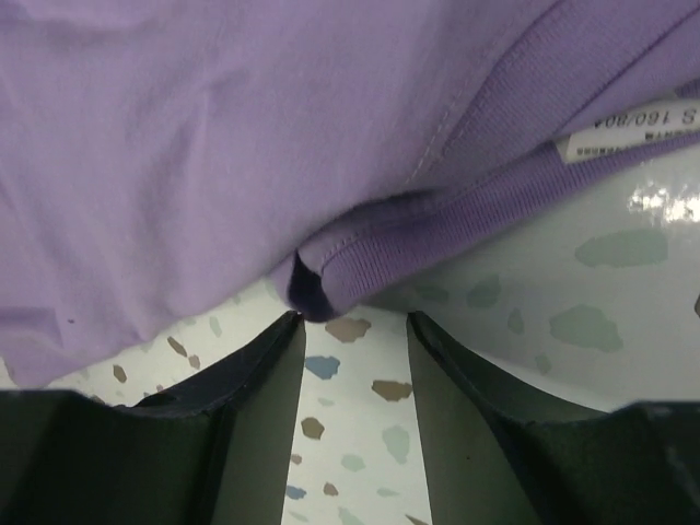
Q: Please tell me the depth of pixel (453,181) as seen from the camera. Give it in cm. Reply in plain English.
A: Maybe 10.9 centimeters.
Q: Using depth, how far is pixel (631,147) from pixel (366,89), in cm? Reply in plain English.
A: My estimate is 6.0 centimeters.
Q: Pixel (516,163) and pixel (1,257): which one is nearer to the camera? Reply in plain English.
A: Pixel (516,163) sits closer.
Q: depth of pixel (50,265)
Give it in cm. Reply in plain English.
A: About 19.7 centimeters.
